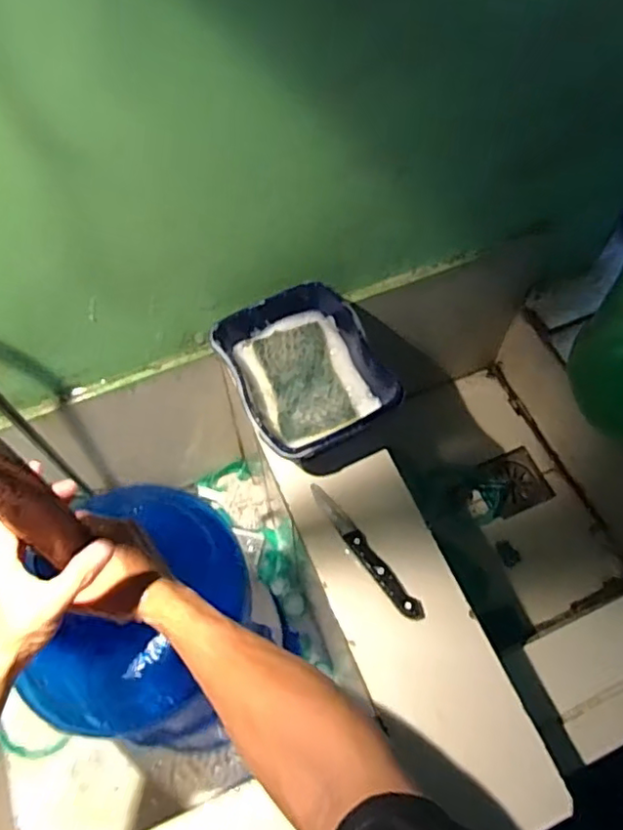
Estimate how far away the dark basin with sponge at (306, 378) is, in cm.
71.4
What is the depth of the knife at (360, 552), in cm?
65.3
